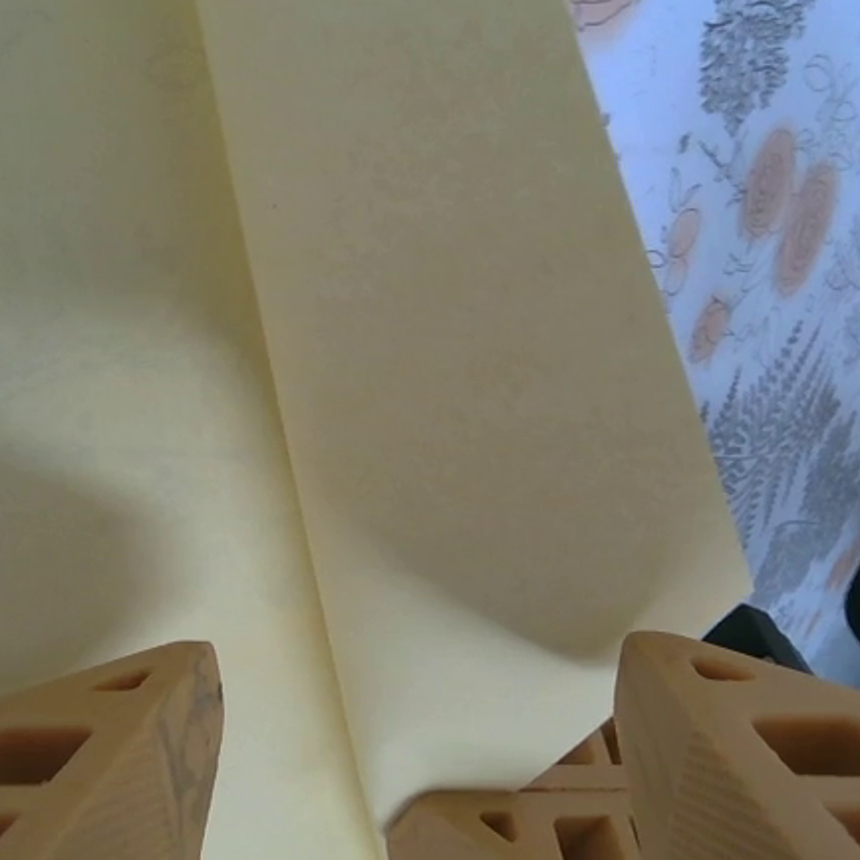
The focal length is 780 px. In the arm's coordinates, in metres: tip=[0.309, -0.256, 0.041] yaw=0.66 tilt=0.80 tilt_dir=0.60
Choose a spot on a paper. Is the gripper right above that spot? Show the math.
Paper: at (511, 491)
Going straight down, the gripper lands at: (354, 627)
Error right in the picture ~ 0.017 m
Error up in the picture ~ 0.019 m
Picture right, in the arm's axes = (cos(yaw), sin(yaw)) = (cos(0.66), sin(0.66)) = (0.790, 0.613)
Picture up, in the arm's axes = (-sin(yaw), cos(yaw)) = (-0.613, 0.790)
Move = error right * picture right + error up * picture up = 0.017 * (0.790, 0.613) + 0.019 * (-0.613, 0.790) = (0.002, 0.025) m
New position = tip + move = (0.309, -0.256) + (0.002, 0.025) = (0.311, -0.231) m
Length of the move = sqrt(0.002**2 + 0.025**2) = 0.025 m
Lined up (within 0.02 m)? 0.025 >= 0.02, so no
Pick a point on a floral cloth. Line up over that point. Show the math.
Floral cloth: at (819, 76)
Going straight down, the gripper lands at: (354, 627)
Error right in the picture ~ 0.177 m
Error up in the picture ~ 0.049 m
Picture right, in the arm's axes = (cos(yaw), sin(yaw)) = (cos(0.66), sin(0.66)) = (0.790, 0.613)
Picture up, in the arm's axes = (-sin(yaw), cos(yaw)) = (-0.613, 0.790)
Move = error right * picture right + error up * picture up = 0.177 * (0.790, 0.613) + 0.049 * (-0.613, 0.790) = (0.110, 0.147) m
New position = tip + move = (0.309, -0.256) + (0.110, 0.147) = (0.419, -0.109) m
Length of the move = sqrt(0.110**2 + 0.147**2) = 0.184 m
Lined up to begin with (within 0.02 m)? 0.184 >= 0.02, so no
